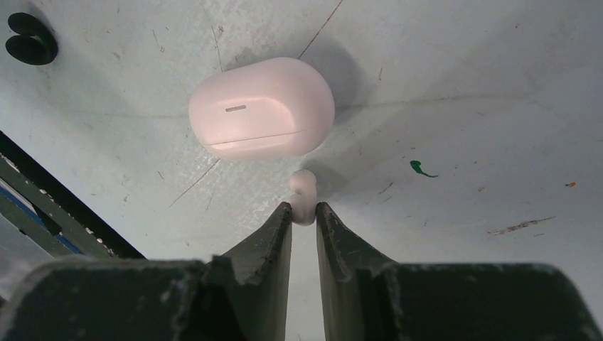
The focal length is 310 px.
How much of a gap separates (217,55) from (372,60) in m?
0.069

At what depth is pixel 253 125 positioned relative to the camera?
11.9 cm

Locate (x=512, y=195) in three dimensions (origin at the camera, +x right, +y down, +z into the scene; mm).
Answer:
(83, 10, 120)

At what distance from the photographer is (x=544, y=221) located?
12.1 cm

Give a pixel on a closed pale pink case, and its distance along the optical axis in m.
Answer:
(262,108), 0.114 m

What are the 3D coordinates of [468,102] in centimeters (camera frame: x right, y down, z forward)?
(5.9, -2.4, 10.9)

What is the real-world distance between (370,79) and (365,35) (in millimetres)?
16

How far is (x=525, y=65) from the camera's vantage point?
97 mm

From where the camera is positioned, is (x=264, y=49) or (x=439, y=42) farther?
(x=264, y=49)

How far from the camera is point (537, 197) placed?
0.117m

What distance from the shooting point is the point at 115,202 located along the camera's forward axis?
24.5cm

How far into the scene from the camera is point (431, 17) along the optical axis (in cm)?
9.9

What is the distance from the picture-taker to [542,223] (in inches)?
4.80

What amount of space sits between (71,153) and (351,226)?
0.217 m

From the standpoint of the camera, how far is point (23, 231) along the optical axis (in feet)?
1.164

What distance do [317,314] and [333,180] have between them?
12.1cm

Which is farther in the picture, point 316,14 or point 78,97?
point 78,97

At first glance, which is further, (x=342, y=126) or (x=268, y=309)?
(x=342, y=126)

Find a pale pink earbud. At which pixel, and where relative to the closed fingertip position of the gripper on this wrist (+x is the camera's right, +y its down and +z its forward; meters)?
(304, 190), offset (0.001, -0.008, -0.003)
